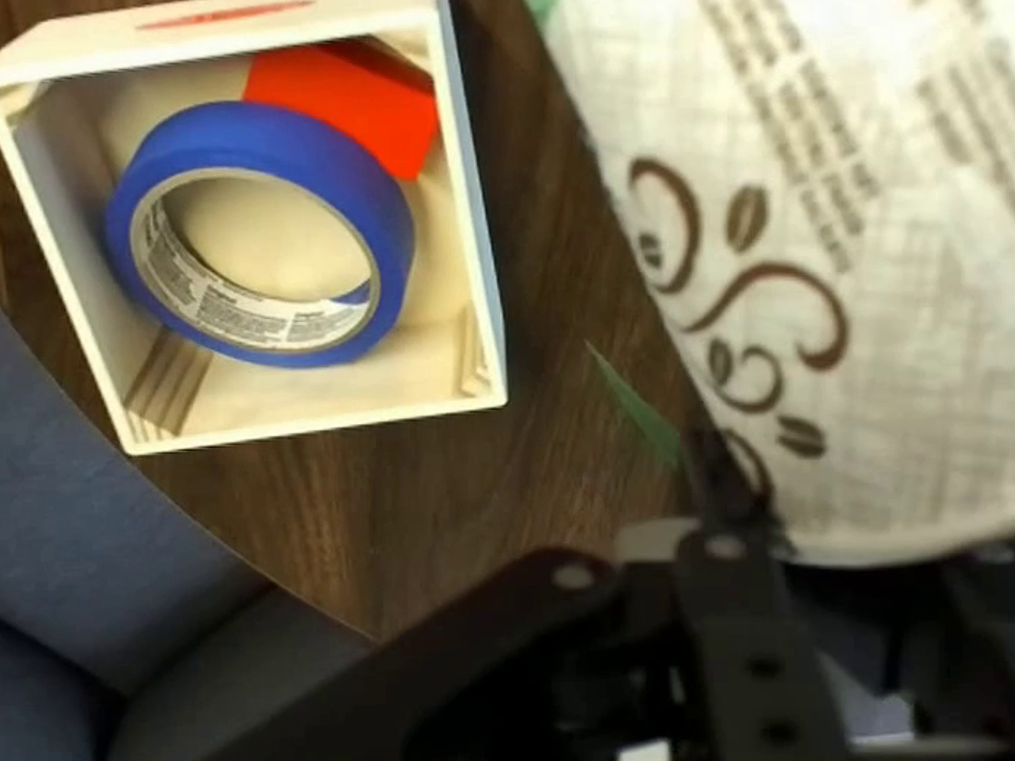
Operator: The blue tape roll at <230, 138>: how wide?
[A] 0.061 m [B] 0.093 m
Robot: [B]
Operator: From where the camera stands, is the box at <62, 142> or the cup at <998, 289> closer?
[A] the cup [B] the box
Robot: [A]
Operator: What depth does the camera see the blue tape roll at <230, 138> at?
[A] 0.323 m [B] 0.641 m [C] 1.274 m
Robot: [A]
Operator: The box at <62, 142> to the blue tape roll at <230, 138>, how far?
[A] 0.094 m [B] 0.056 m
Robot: [B]
